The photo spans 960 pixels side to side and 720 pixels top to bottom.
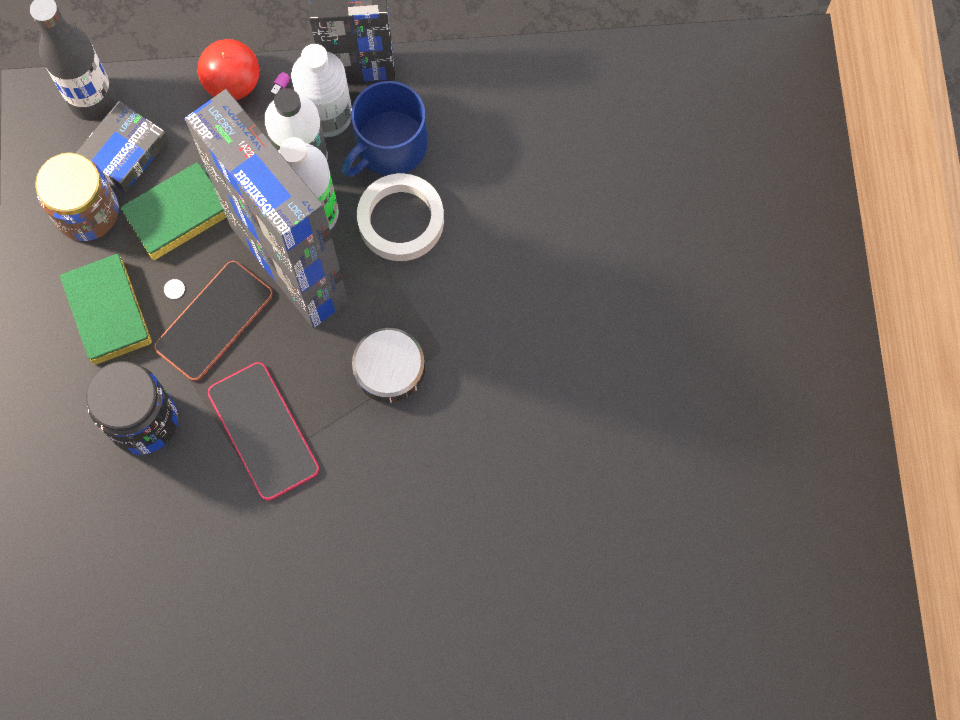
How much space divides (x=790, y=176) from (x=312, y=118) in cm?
59.4

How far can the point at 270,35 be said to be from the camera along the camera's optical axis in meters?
2.875

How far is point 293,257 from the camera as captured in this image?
1671mm

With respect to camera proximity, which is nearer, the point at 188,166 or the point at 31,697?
the point at 31,697

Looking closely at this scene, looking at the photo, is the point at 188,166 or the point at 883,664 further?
the point at 188,166

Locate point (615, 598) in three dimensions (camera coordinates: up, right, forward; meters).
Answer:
(-0.274, 0.155, 1.814)

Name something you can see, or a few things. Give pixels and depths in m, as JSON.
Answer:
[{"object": "phone", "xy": [213, 320], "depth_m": 1.898}]

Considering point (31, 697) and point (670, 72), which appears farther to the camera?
point (670, 72)

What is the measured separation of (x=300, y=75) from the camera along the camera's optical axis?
73.16 inches

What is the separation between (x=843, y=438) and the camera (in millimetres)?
1866

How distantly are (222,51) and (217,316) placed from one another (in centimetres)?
32.6

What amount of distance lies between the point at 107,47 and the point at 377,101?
1.105 metres

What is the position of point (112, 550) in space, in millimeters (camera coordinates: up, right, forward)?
(-221, -425, 1830)

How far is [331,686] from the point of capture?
1.787m

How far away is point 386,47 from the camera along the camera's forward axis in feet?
6.272

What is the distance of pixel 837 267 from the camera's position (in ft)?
6.317

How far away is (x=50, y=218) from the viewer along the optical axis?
1.899 m

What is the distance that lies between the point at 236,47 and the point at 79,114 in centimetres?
21.7
